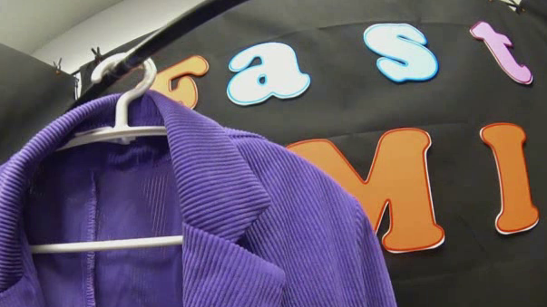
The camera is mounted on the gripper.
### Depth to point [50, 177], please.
19.1 cm

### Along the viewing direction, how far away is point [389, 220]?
63.9 cm

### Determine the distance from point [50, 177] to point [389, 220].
66.5 cm

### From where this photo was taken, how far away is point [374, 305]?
20.8 cm

